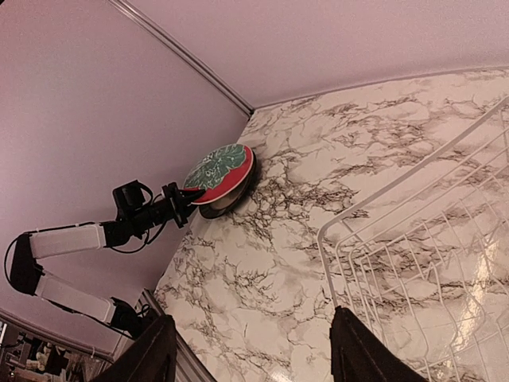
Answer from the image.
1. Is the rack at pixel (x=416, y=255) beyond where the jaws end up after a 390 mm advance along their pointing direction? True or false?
false
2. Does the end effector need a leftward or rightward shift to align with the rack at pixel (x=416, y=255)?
right
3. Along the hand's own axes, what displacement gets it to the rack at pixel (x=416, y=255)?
right by 227 mm / down by 130 mm / forward by 181 mm
